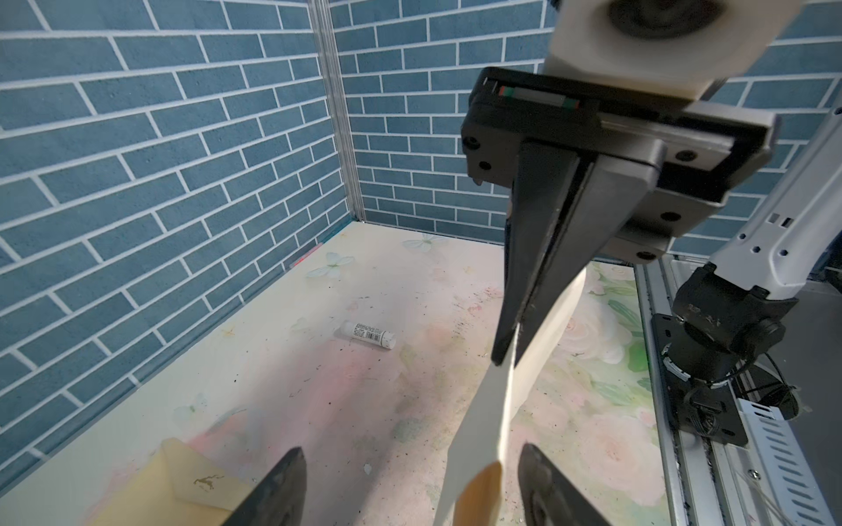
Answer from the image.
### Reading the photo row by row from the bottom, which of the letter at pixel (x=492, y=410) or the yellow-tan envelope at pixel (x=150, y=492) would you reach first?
the yellow-tan envelope

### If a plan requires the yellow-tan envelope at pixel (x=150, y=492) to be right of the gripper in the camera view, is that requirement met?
no

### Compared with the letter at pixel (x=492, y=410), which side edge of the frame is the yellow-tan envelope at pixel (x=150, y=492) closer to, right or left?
left

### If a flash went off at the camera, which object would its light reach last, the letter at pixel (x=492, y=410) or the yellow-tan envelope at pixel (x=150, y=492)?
the yellow-tan envelope

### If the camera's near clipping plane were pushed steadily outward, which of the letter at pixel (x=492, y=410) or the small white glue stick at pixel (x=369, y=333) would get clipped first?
the letter

